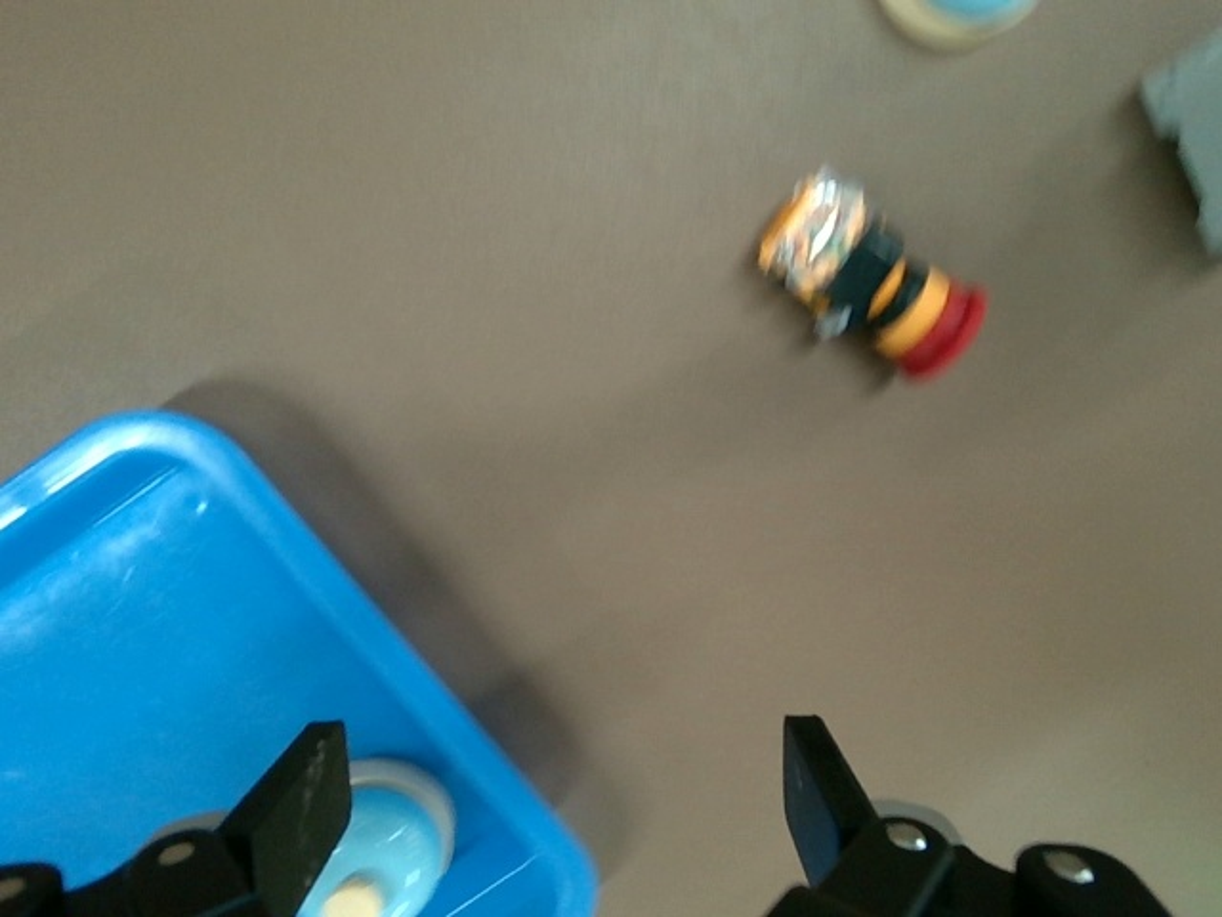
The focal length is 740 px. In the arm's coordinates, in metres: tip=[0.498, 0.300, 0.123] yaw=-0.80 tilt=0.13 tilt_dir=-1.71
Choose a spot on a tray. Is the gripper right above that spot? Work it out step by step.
Tray: at (249, 650)
Going straight down, the gripper lands at: (558, 545)
Gap right in the picture ≈ -0.119 m
Gap up in the picture ≈ -0.035 m
Picture right, in the arm's axes = (cos(yaw), sin(yaw)) = (cos(-0.80), sin(-0.80)) = (0.697, -0.717)
Picture up, in the arm's axes = (-sin(yaw), cos(yaw)) = (0.717, 0.697)
Move = gap right × picture right + gap up × picture up = -0.119 × (0.697, -0.717) + (-0.035) × (0.717, 0.697) = (-0.108, 0.061) m
New position = tip + move = (0.498, 0.300) + (-0.108, 0.061) = (0.390, 0.361) m
Length of the move = √((-0.108)² + 0.061²) = 0.124 m
Lined up (within 0.02 m)? 0.124 ≥ 0.02, so no
